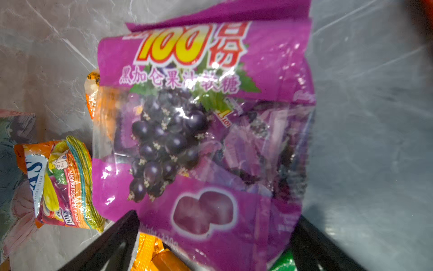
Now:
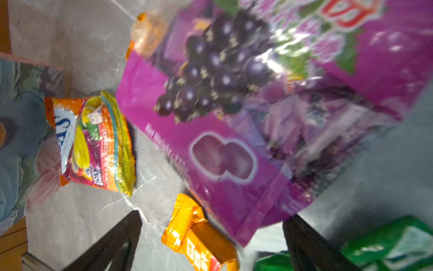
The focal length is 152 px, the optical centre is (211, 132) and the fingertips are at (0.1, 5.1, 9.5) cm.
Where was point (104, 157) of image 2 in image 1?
[72, 199]
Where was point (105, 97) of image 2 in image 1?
[70, 142]
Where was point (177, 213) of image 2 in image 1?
[143, 245]
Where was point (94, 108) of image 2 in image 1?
[60, 154]
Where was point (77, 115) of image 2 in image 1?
[49, 157]
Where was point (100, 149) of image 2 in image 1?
[68, 192]
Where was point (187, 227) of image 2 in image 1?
[151, 258]
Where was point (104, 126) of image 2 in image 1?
[70, 170]
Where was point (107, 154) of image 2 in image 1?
[75, 195]
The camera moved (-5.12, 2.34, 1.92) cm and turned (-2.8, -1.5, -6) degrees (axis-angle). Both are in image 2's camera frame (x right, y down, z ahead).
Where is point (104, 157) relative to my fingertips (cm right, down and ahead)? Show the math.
In image 1: (72, 199)
Lens distortion: small
With the camera's turn undone = (72, 199) rotated by (2.8, 1.5, 6) degrees = (76, 175)
Parallax in x = 76 - 104 = -28 px
Pixels from centre = 76 - 211 = -135 px
Depth = (focal length * move right - pixels from centre * move ahead) / parallax = (152 * (-5.12) - (-135) * 1.92) / (-28) = (-778.24 - (-259.2)) / (-28) = -519.04 / (-28) = 18.5 cm
Right of the camera ≈ -13.1 cm
Down from the camera ≈ 2.8 cm
From the fingertips = (right, down, depth) - fingertips = (-13.1, 2.8, 18.5) - (0.1, 5.1, 9.5) = (-13.2, -2.3, 9.0) cm
Between the fingers? no
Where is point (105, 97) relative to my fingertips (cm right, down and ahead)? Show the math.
In image 1: (70, 142)
Lens distortion: small
With the camera's turn undone = (70, 142) rotated by (2.8, 1.5, 6) degrees = (77, 120)
Parallax in x = 77 - 105 = -28 px
Pixels from centre = 77 - 211 = -134 px
Depth = (focal length * move right - pixels from centre * move ahead) / parallax = (152 * (-5.12) - (-134) * 1.92) / (-28) = (-778.24 - (-257.28)) / (-28) = -520.96 / (-28) = 18.6 cm
Right of the camera ≈ -13.1 cm
Down from the camera ≈ -4.0 cm
From the fingertips = (right, down, depth) - fingertips = (-13.1, -4.0, 18.6) - (0.1, 5.1, 9.5) = (-13.2, -9.1, 9.1) cm
Between the fingers? no
